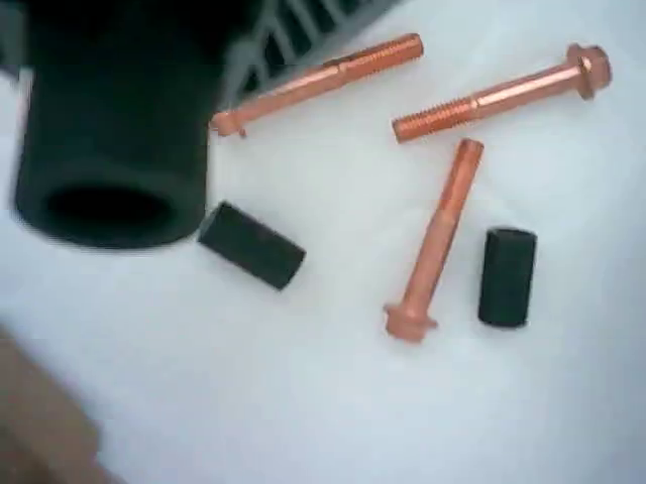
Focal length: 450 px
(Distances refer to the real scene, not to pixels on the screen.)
Query: If I drew a straight line from point 508,466 to point 507,458, how long would it be?
Result: 0.2 in
Query: how far apart point 498,467 and point 524,461
Result: 0.7 in
Query: So how far away from us is point 508,466 in this picture?
1: 11.2 in
2: 1.9 in
3: 3.4 in
4: 6.2 in
Result: 1: 11.2 in
